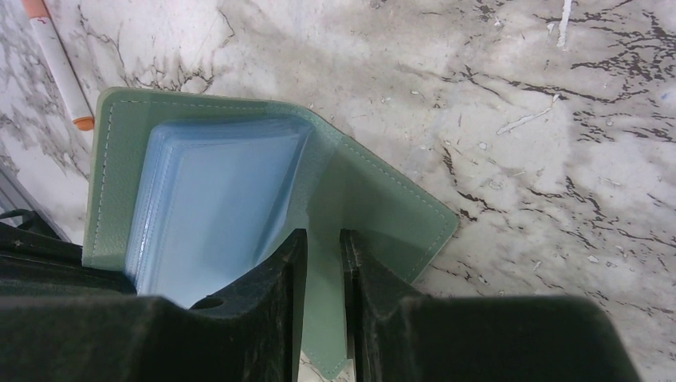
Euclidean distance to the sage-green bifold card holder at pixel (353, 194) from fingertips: 2.2 cm.
